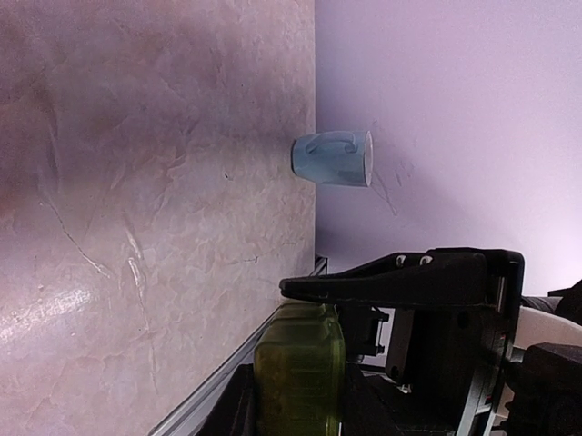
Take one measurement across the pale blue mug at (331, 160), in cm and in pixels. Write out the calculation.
Real size ≈ 7.4 cm
Edge pixels: (331, 183), (333, 131)
Size in the image = √((333 − 331)² + (183 − 131)²) = 52 px
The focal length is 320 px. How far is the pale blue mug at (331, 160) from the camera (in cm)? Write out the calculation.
Depth = focal length × real size / size in the image = 320 × 7.4 / 52 = 45.5 cm
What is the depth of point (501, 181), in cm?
53.6
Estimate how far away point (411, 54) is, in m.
0.55
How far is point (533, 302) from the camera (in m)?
0.13
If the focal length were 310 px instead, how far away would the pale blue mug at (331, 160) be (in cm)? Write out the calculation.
Depth = focal length × real size / size in the image = 310 × 7.4 / 52 = 44.1 cm
